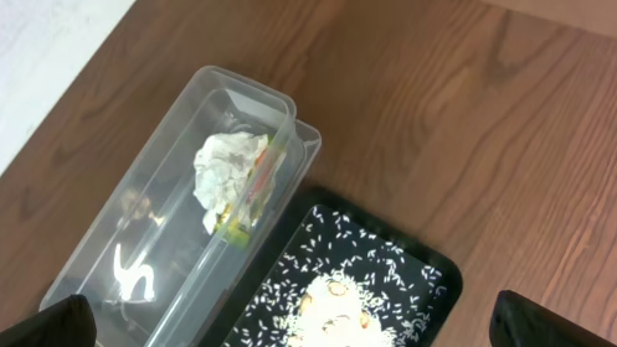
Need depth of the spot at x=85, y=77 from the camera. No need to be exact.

0.63 meters or so.

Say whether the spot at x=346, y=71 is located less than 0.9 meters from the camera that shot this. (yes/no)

yes

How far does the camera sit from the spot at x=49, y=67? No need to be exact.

That's 0.58 meters.

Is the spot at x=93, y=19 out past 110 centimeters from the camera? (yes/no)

no

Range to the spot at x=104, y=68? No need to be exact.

Somewhere near 0.62 meters.

